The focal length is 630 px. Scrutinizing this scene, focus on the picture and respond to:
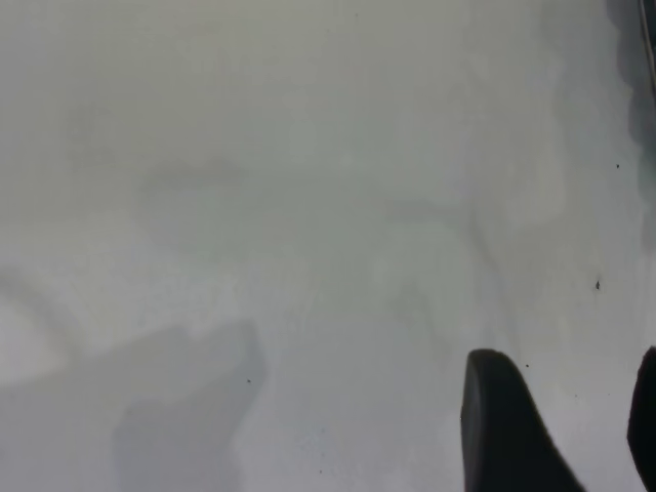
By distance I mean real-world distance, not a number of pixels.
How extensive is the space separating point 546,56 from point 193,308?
24.2cm

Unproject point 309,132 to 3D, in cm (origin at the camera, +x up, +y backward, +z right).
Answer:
(4.3, -22.4, -0.9)

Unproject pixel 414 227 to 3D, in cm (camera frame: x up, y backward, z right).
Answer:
(1.1, -25.6, 3.2)

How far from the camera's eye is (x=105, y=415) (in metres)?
0.170

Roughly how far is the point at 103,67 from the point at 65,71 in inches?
0.42

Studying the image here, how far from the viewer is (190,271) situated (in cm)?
18.9

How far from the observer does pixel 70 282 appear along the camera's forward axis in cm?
16.7

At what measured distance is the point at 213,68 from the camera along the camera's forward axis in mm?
201

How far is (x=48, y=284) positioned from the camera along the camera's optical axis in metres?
0.163

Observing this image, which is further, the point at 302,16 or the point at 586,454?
the point at 586,454

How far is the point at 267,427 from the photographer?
7.99 inches

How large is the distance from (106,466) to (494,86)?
0.234m

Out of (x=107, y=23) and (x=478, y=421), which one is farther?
(x=107, y=23)

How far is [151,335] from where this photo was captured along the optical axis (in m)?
0.180

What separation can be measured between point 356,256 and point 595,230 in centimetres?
17.7

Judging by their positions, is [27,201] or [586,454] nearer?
[27,201]

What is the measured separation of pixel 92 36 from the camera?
6.93 inches

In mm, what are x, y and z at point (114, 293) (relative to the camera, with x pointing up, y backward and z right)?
(-11, -174, -61)

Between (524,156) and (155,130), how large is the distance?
0.634 feet

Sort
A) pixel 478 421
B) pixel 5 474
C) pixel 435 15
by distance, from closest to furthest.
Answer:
pixel 478 421 → pixel 5 474 → pixel 435 15

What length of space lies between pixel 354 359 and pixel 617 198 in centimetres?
21.9

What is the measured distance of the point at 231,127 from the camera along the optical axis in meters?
0.203

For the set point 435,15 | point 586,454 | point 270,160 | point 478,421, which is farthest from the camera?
point 586,454
